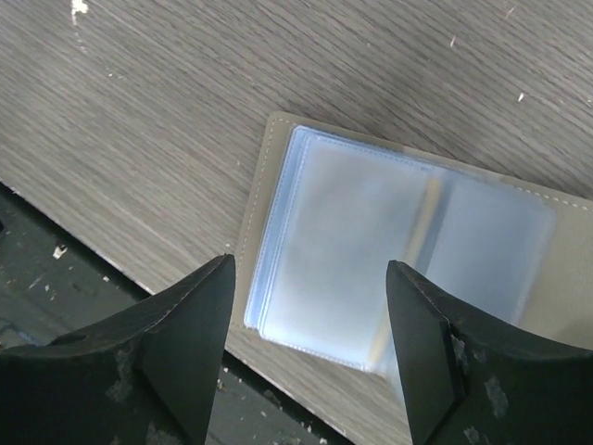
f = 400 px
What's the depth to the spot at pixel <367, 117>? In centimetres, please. About 16.7 centimeters.
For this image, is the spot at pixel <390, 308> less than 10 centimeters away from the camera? Nope.
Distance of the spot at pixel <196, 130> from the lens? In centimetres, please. About 18.5 centimeters.
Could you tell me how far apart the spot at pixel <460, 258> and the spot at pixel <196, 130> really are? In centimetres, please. About 12.7 centimeters.
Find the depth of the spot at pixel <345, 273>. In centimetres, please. About 17.3 centimeters.
